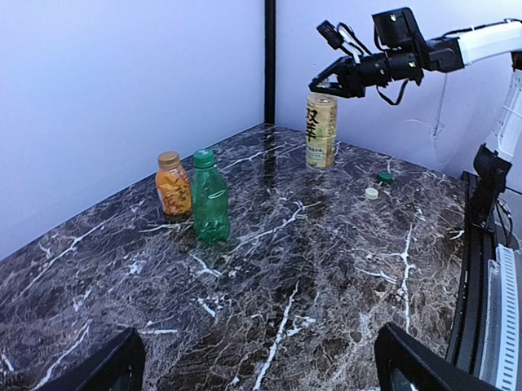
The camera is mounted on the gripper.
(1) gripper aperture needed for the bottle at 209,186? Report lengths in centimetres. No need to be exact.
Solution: Roughly 5 centimetres.
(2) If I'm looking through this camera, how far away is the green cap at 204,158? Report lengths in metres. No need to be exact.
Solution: Roughly 0.39 metres.
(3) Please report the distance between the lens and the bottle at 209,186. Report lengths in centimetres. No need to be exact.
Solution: Roughly 41 centimetres.
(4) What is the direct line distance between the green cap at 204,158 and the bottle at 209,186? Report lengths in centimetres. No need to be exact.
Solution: Roughly 4 centimetres.
